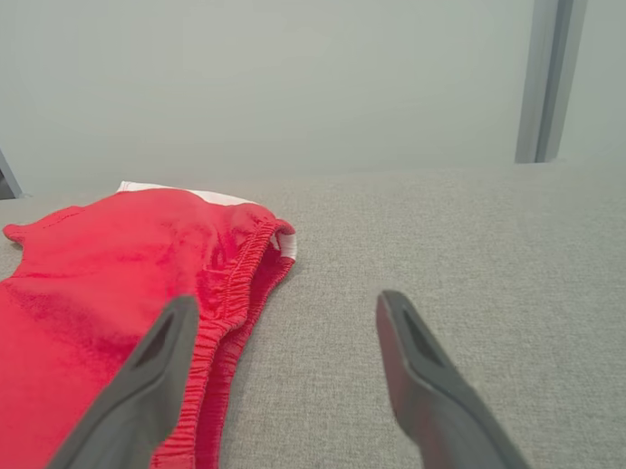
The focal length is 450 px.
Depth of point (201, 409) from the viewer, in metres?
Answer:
Approximately 0.208 metres.
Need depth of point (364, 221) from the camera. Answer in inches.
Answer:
Approximately 14.7 inches.
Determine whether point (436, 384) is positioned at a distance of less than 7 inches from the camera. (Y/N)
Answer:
Y.
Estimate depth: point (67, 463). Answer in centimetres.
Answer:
Approximately 6.1 centimetres.
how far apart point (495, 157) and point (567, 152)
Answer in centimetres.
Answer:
Approximately 10.2 centimetres.
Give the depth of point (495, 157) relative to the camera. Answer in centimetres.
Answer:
Approximately 72.4 centimetres.
